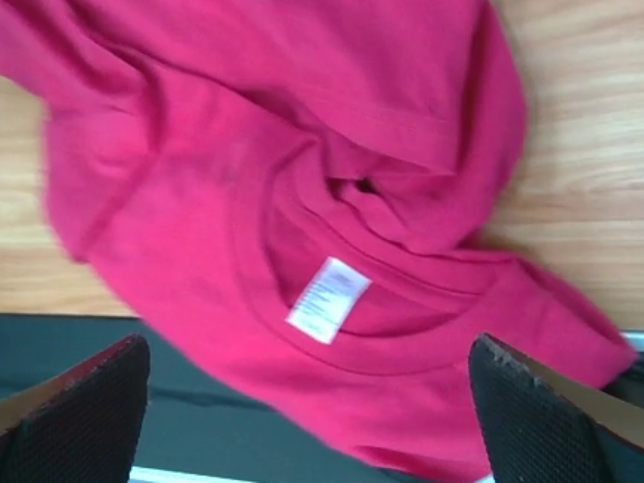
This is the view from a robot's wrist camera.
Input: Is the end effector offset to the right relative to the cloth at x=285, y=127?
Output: yep
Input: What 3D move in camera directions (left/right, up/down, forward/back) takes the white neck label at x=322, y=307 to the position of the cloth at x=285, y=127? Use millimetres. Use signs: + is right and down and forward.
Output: -19, -92, -16
